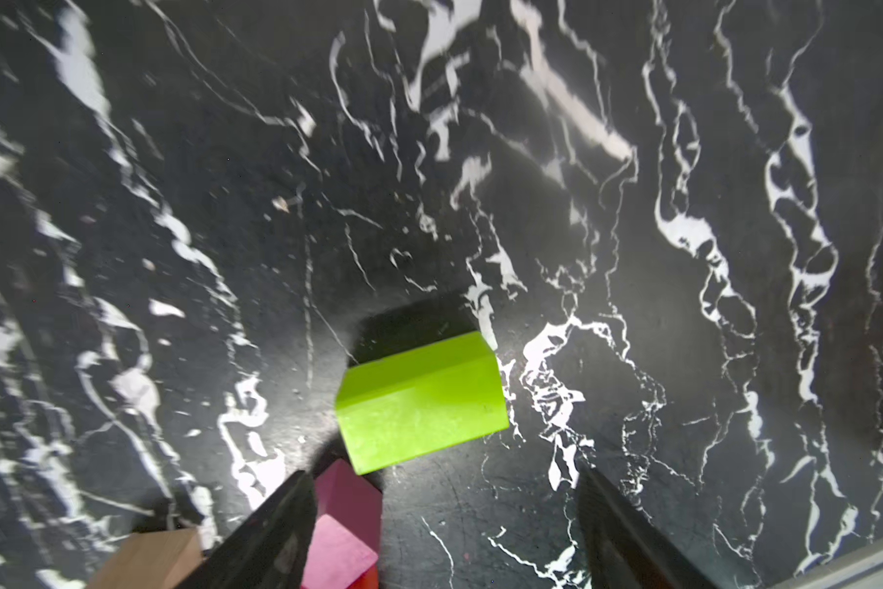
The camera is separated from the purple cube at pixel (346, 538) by 13 cm.
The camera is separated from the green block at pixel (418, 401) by 12 cm.
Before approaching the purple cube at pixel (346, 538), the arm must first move 5 cm left and 5 cm down.
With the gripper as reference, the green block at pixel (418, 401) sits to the left.
